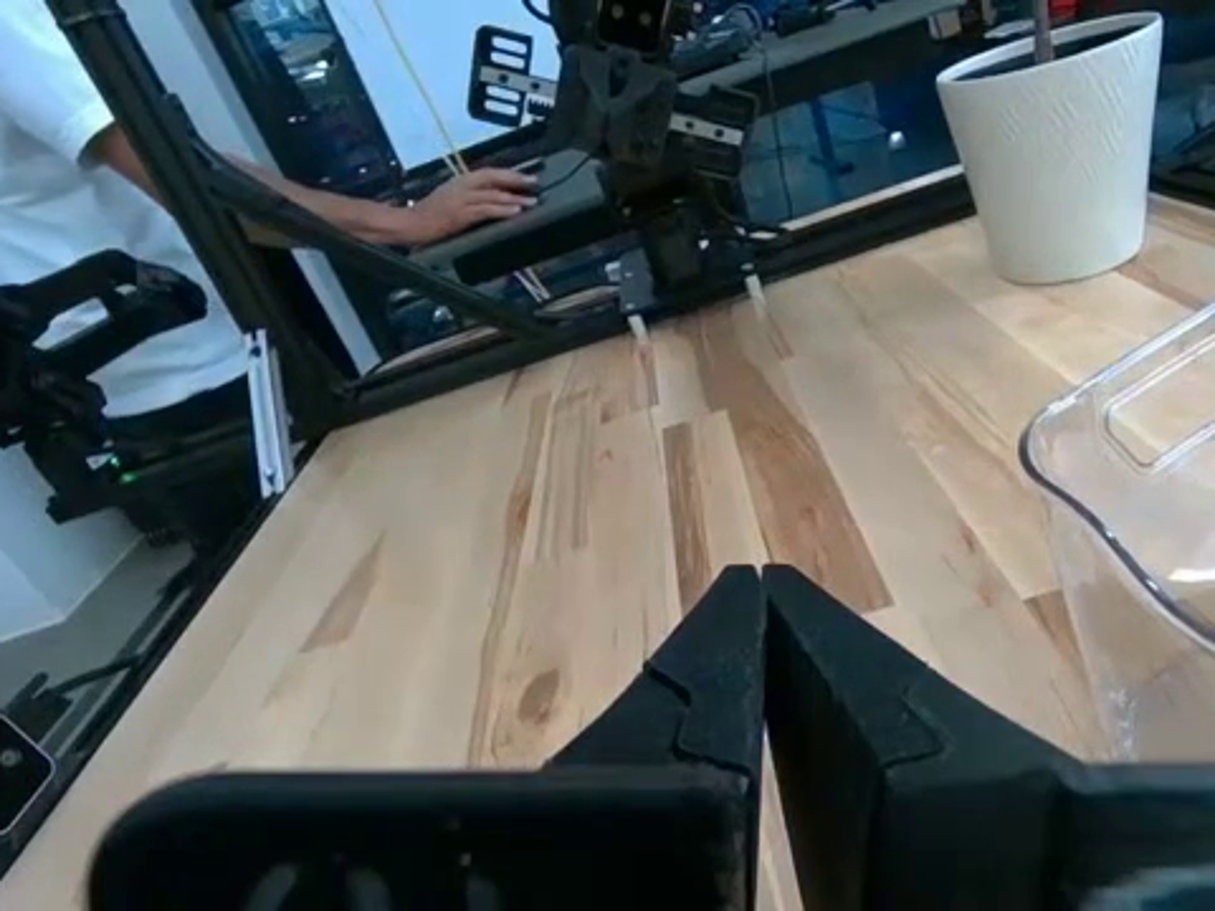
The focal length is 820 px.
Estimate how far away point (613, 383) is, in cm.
63.9
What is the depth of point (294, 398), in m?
0.741
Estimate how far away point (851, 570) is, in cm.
35.8
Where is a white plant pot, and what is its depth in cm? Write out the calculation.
Position in the image: (1046, 122)
Edge pixels: (1051, 62), (1111, 266)
Size in pixels = √((1111 - 1051)² + (266 - 62)²) = 213 px
True size ≈ 13.6 cm
Depth = focal length · true size / size in pixels = 820 · 13.6 / 213 = 52.4 cm
